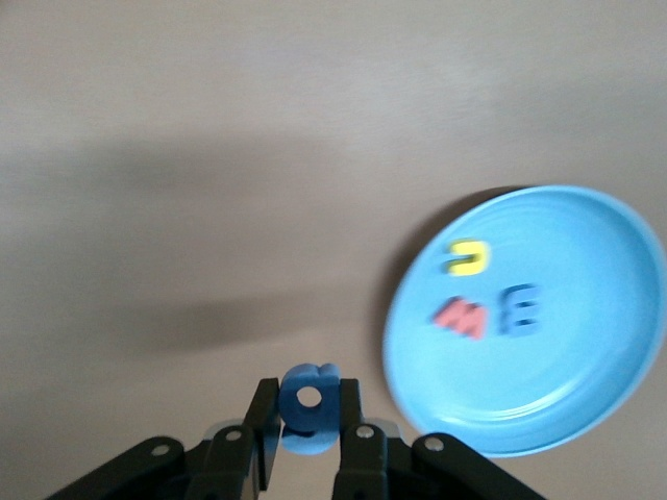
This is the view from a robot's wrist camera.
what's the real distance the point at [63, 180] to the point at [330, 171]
15.5 cm
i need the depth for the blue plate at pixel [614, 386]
29.3 cm
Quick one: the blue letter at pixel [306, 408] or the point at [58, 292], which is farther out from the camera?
the point at [58, 292]
